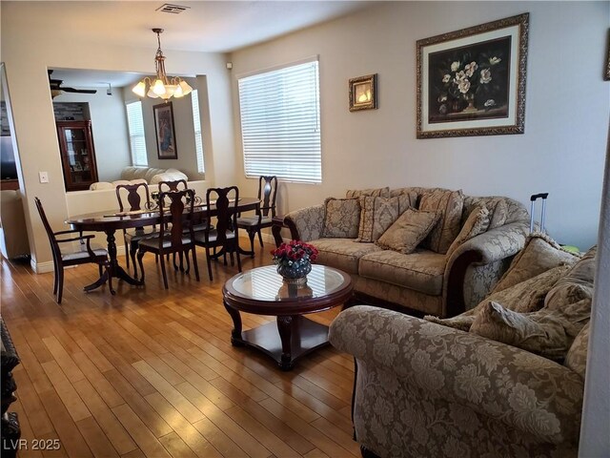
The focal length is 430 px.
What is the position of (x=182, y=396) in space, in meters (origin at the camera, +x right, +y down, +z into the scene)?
(-0.70, 0.95, 2.42)

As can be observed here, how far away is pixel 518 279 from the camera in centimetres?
217

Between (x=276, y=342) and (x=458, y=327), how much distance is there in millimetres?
1608

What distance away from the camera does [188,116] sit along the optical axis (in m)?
7.32

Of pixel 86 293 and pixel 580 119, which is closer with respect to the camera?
pixel 580 119

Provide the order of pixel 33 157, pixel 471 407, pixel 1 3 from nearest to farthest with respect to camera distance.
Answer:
pixel 471 407, pixel 1 3, pixel 33 157

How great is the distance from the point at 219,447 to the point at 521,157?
302cm

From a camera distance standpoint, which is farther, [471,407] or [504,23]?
[504,23]

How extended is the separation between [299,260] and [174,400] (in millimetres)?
1089

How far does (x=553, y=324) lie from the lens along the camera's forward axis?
1363 millimetres

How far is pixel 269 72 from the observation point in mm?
5668

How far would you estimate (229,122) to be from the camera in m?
6.46

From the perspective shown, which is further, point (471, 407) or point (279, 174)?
point (279, 174)

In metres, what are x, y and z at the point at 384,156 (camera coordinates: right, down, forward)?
(0.83, -0.75, 4.45)

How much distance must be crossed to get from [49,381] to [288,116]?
403cm

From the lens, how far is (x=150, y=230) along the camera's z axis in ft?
17.6

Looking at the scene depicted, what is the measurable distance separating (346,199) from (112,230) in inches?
90.2

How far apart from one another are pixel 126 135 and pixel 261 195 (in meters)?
5.16

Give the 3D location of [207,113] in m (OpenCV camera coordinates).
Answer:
(-1.44, -1.71, 6.29)

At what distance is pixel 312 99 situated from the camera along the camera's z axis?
5.18 metres

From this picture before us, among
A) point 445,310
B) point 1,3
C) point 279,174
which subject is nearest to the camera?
point 445,310

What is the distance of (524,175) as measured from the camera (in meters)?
3.42

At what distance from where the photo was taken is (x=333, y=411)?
7.30 feet
